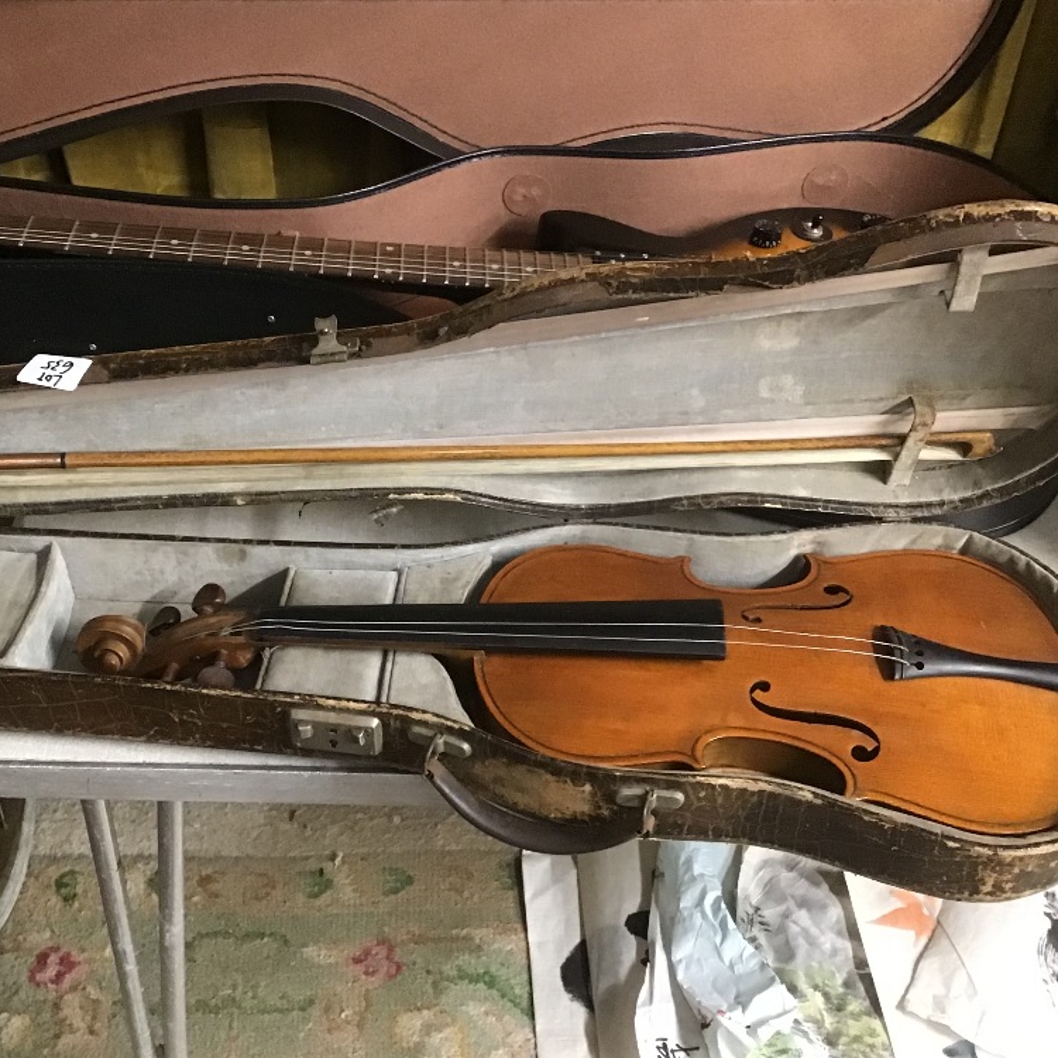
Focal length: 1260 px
Prompt: In this picture, how far from the camera is the case latch near (336, 732)? I need it in centimeters. Answer in a sentence.
Response: The camera is separated from the case latch near (336, 732) by 72.3 centimetres.

Prompt: Distance of the surface at (535, 51) from the lens? I need it in centimeters. Answer in a sentence.
Response: In camera coordinates, the surface at (535, 51) has a depth of 92.5 centimetres.

Prompt: Find the depth of the surface at (346, 430). I need it in centimeters. Answer in a sentence.
Response: The range from the camera to the surface at (346, 430) is 82.1 centimetres.

Prompt: How far away from the viewer does the surface at (893, 7) sit? I need it in centimeters. Answer in a sentence.
Response: In camera coordinates, the surface at (893, 7) has a depth of 92.9 centimetres.

Prompt: How far into the scene is the surface at (136, 35), counting from the camera? I need it in centimeters. Answer in a sentence.
Response: Seen from the camera, the surface at (136, 35) lies at a depth of 89.4 centimetres.

Prompt: How far are the surface at (893, 7) and the case latch near (336, 732) from each other? I need it in centimeters. Answer in a sentence.
Response: distance from the surface at (893, 7) to the case latch near (336, 732) is roughly 66.7 centimetres

